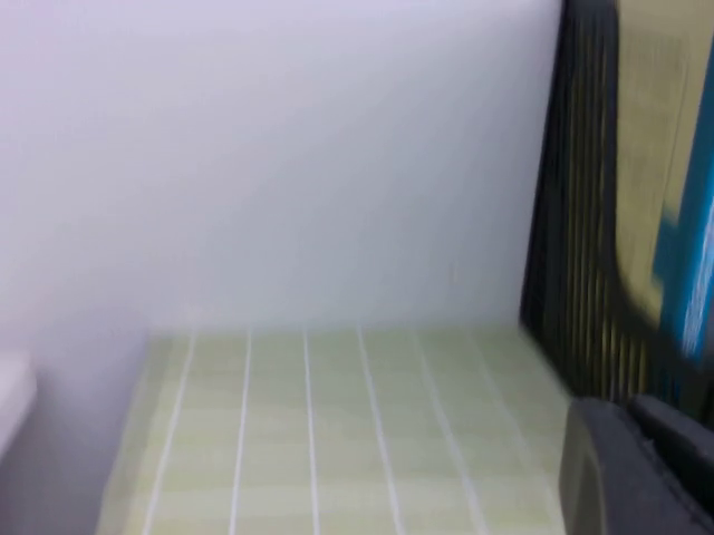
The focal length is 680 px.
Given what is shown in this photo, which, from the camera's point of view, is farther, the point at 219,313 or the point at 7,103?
the point at 219,313

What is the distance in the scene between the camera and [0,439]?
0.483 metres

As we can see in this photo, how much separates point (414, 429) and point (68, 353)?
32.9cm

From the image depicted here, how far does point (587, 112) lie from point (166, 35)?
312mm

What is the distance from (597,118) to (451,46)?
0.448 ft

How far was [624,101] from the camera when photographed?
1.417 feet

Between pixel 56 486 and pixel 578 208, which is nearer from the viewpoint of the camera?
pixel 578 208

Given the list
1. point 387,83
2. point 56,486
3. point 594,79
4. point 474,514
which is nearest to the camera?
point 474,514

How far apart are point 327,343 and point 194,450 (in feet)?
0.543

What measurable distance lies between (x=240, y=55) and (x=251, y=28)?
0.022 meters

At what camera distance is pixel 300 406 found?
0.499 metres

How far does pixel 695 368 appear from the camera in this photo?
0.376 m

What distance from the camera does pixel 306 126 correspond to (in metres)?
0.553

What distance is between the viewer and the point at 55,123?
0.528 meters

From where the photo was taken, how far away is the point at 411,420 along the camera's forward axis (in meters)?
0.486

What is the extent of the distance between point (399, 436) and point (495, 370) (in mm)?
121

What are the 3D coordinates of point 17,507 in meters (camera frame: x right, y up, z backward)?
(-0.333, -0.229, -0.666)

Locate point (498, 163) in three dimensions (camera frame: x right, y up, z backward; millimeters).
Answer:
(120, 95, -586)

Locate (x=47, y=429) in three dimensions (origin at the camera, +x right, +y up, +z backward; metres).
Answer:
(-0.290, -0.146, -0.637)

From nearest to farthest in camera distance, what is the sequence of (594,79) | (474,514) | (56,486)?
(474,514), (594,79), (56,486)

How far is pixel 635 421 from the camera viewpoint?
0.334 ft

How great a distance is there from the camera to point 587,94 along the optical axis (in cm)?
48.1
